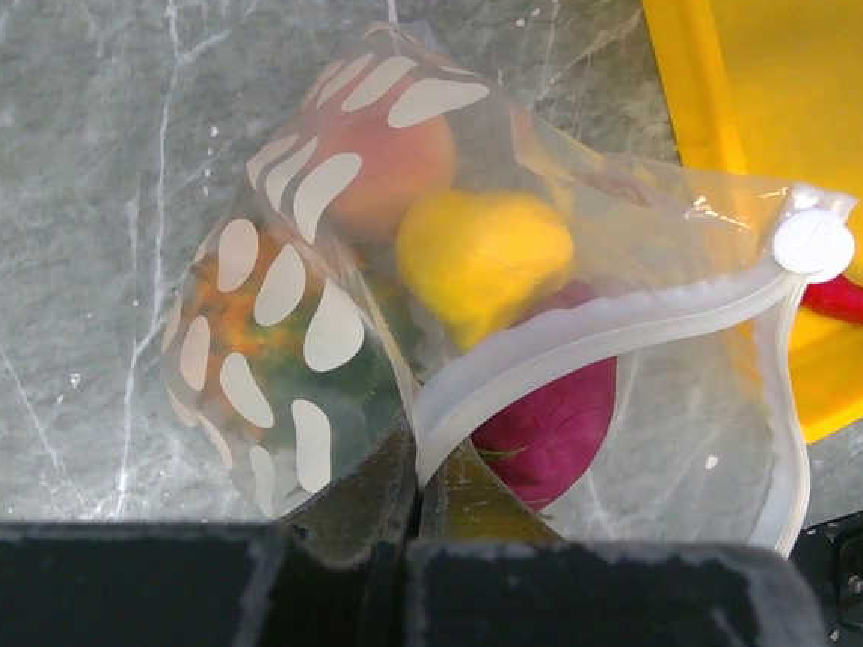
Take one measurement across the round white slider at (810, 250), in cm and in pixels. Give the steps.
Real size: about 1.4 cm
Endpoints: (800, 273), (829, 210)
Size in pixels = sqrt((829 - 800)^2 + (273 - 210)^2) = 69 px
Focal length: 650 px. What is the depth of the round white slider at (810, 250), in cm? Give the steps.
Depth = focal length * real size / size in pixels = 650 * 1.4 / 69 = 13.2 cm
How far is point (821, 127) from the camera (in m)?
0.417
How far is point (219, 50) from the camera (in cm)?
32.0
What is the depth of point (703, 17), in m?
0.316
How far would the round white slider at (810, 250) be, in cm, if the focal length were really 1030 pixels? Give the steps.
Depth = focal length * real size / size in pixels = 1030 * 1.4 / 69 = 20.9 cm
